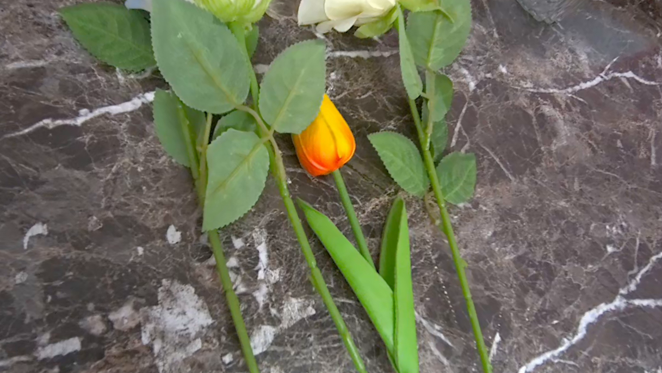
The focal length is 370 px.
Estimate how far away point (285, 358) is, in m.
0.197
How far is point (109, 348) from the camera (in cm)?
17.1
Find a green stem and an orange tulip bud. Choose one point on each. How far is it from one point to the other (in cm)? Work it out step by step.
Green stem: pixel (338, 178), depth ≈ 21.3 cm
Orange tulip bud: pixel (323, 144), depth ≈ 20.0 cm
Offset across the image ≈ 1.9 cm
Depth offset = 21.3 − 20.0 = 1.3 cm
Distance = √(offset across the image² + depth offset²) = √(1.9² + 1.3²) = 2.3 cm
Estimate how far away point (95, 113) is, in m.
0.195
